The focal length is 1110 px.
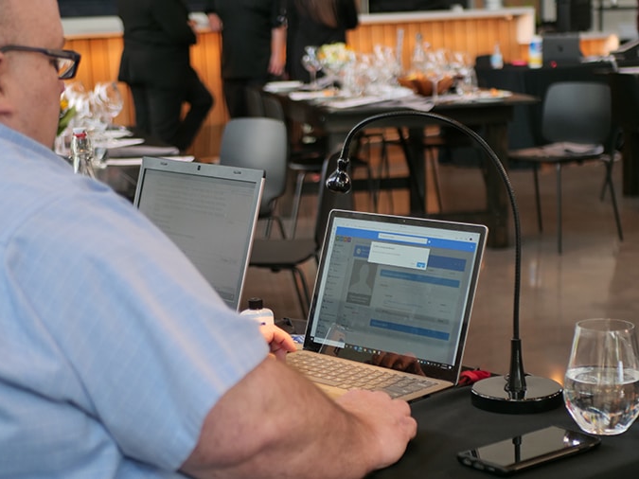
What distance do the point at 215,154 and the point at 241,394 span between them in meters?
8.62

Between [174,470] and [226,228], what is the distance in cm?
89

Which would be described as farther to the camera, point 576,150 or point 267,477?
point 576,150

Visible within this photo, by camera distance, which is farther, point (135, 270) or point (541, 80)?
point (541, 80)

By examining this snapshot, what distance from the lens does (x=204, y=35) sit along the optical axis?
9.49 m

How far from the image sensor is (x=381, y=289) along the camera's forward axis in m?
1.76

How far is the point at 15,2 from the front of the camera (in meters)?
1.22

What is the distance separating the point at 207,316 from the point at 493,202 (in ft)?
16.4

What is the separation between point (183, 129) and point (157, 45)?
24.2 inches

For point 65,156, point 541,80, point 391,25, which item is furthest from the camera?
point 391,25

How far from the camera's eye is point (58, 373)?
1.09m

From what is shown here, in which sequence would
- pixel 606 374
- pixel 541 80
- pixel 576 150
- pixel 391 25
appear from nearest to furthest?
pixel 606 374 < pixel 576 150 < pixel 541 80 < pixel 391 25

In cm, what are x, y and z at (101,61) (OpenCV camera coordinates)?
(-184, -151, 937)

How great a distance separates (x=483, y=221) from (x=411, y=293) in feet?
14.6

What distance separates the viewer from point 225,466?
1134 millimetres

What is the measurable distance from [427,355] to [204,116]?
625 centimetres

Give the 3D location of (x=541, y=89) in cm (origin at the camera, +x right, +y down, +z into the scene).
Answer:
(167, -112, 831)

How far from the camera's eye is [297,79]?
320 inches

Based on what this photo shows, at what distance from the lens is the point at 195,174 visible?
2081mm

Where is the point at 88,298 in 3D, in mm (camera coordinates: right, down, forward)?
(-225, 58, 1085)

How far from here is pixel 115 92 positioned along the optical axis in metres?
4.83

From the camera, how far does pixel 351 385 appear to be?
1.66 metres

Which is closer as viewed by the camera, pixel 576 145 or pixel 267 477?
pixel 267 477
